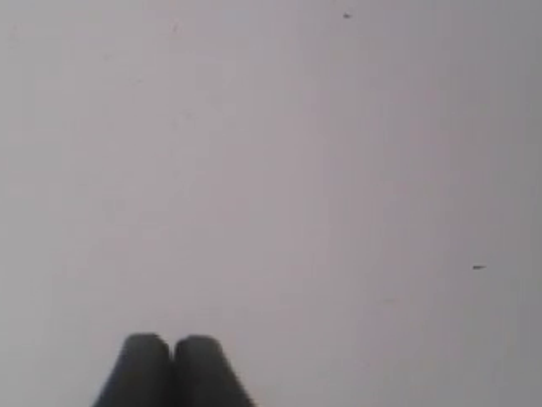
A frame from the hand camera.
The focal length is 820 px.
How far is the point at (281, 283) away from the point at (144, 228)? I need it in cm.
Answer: 6.6 centimetres
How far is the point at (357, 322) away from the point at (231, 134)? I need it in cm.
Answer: 10.4 centimetres
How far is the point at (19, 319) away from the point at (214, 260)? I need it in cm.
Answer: 9.0 centimetres
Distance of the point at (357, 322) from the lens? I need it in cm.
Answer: 36.5 centimetres
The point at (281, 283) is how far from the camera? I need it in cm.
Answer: 36.7 centimetres
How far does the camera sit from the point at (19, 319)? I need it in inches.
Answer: 13.7 inches
